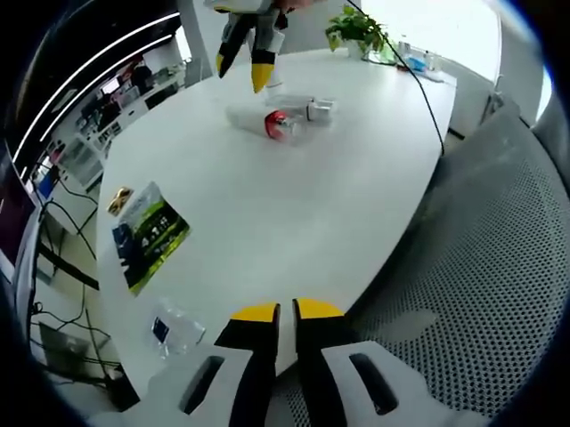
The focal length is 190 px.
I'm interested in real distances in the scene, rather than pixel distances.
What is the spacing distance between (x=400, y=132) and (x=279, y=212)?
0.253 m

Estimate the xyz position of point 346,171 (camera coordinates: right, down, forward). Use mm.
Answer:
(71, -51, 217)

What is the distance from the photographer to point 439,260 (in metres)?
0.137

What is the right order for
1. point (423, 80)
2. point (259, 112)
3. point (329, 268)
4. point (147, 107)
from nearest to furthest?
1. point (329, 268)
2. point (259, 112)
3. point (423, 80)
4. point (147, 107)

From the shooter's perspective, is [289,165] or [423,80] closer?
[289,165]

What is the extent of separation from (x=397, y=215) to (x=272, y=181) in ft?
0.477

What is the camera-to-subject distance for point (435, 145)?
9.28 inches

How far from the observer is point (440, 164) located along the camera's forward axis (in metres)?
0.214

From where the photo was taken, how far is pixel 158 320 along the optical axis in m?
0.134

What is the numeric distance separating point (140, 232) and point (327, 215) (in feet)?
0.793

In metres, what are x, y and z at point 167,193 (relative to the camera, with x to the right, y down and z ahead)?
(-0.179, -0.030, 0.240)

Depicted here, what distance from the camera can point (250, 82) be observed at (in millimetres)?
541

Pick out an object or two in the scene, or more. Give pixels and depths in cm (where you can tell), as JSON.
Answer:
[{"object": "potted plant", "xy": [356, 28]}, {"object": "white table", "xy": [294, 205], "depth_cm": 19.7}, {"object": "mesh chair", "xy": [499, 267]}, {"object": "red cap", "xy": [276, 122], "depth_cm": 25.2}]

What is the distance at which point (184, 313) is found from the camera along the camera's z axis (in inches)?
5.51

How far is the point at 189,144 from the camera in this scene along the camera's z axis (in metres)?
0.317

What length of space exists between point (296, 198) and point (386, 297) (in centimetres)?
13.4

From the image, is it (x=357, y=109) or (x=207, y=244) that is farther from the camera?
(x=357, y=109)

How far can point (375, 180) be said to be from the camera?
20.4 centimetres
